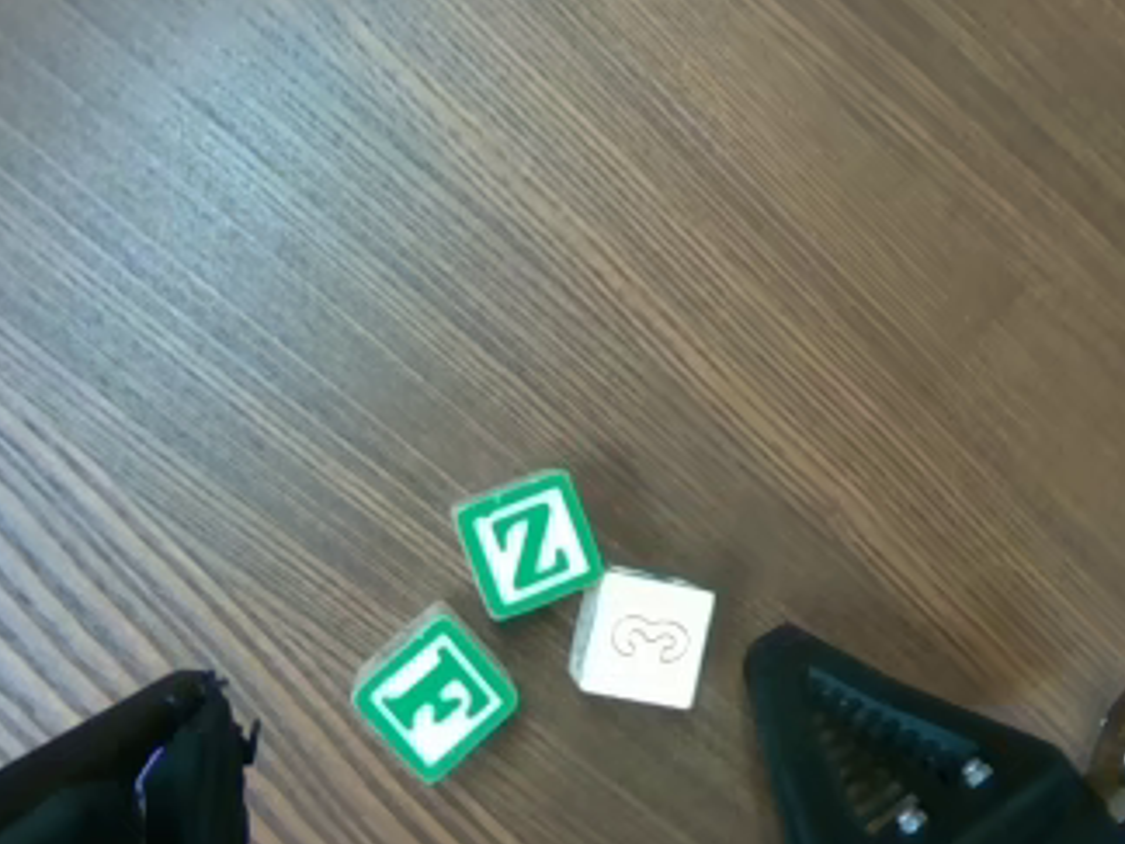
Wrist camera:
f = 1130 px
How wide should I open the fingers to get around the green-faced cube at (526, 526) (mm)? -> 29 millimetres
